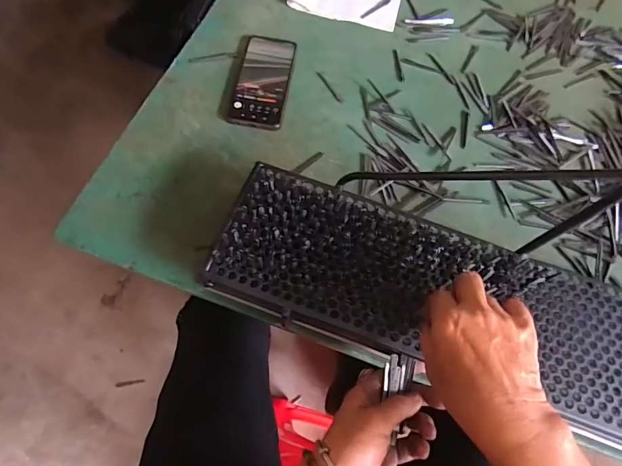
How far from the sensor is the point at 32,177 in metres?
1.254

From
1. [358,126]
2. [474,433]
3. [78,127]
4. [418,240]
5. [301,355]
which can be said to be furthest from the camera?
[78,127]

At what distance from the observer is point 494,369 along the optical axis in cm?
25.7

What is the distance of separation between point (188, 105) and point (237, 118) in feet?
0.235

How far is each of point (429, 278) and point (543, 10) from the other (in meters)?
0.584

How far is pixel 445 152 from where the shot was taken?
0.537 m

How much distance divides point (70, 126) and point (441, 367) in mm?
1486

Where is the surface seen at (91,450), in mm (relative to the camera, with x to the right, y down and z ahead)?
(-495, 490, 881)

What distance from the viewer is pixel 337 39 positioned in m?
0.615

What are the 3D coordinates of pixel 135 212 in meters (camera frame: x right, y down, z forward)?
(-0.211, -0.025, 0.468)

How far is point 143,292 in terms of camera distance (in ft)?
3.352

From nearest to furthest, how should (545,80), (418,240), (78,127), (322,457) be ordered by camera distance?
(322,457) < (418,240) < (545,80) < (78,127)

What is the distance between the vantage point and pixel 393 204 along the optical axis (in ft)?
1.636

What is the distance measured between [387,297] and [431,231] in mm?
87

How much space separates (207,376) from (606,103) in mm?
699

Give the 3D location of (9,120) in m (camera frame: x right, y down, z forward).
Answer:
(-0.972, -0.364, 1.259)

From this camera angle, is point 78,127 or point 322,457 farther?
point 78,127

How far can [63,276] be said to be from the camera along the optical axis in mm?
1077

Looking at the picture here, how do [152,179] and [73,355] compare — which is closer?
[152,179]

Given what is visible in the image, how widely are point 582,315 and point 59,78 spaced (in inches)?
63.25

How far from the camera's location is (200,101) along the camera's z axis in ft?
1.777

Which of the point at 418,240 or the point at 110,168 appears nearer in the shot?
the point at 418,240

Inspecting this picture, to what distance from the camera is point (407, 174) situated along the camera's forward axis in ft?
1.683
